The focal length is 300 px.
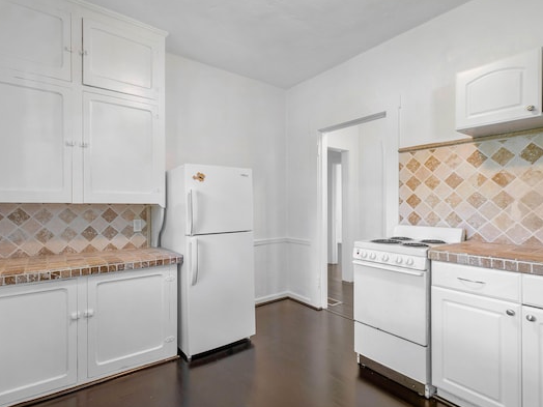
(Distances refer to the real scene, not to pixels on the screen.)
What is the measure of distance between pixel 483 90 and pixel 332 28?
52.8 inches

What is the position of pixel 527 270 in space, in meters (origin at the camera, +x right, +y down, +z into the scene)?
(1.30, 0.34, 1.56)

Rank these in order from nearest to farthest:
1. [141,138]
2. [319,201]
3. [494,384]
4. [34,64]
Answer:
[494,384]
[34,64]
[141,138]
[319,201]

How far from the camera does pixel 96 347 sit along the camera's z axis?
208 cm

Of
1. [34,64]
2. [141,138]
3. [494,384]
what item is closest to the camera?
[494,384]

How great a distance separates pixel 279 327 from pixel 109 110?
2521 mm

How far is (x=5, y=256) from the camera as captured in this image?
2203 millimetres

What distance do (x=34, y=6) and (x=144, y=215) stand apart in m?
1.73

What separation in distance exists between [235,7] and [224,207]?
5.17 feet

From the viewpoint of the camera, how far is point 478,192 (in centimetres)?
228

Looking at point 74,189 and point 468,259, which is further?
point 74,189

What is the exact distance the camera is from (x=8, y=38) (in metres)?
1.99

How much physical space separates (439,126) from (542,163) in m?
0.72

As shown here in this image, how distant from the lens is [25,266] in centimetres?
193

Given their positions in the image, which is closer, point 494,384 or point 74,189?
point 494,384

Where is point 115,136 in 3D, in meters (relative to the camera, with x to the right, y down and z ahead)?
(-1.25, -0.54, 2.41)

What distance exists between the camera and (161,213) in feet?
9.03

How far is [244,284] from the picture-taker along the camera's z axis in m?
2.74

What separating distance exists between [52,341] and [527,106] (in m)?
3.26

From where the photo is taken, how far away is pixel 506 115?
1.90 m

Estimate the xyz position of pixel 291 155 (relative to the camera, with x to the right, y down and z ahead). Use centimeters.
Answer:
(26, -63, 402)

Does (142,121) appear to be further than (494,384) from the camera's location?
Yes

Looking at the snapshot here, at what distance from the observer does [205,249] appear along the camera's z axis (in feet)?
8.20
